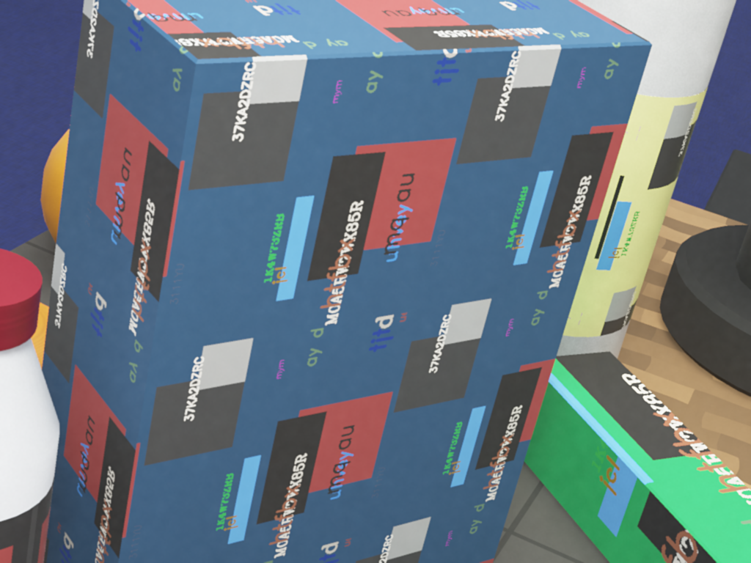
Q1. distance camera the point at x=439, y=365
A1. 0.455 m

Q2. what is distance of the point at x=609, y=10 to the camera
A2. 0.560 m

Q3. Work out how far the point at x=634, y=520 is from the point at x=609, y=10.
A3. 0.190 m

